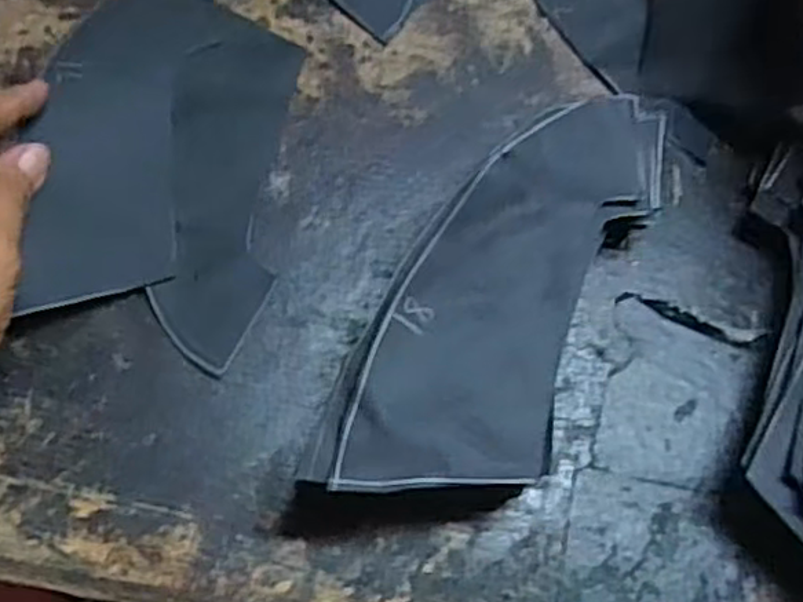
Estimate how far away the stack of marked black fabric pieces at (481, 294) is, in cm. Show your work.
Endpoints: (578, 102), (414, 490)
Physical size ≈ 16.8 cm
Apparent size = sqrt((578 - 414)^2 + (490 - 102)^2) = 421 px
Focal length ≈ 890 px
Depth = focal length * physical size / apparent size = 890 * 16.8 / 421 = 35.5 cm
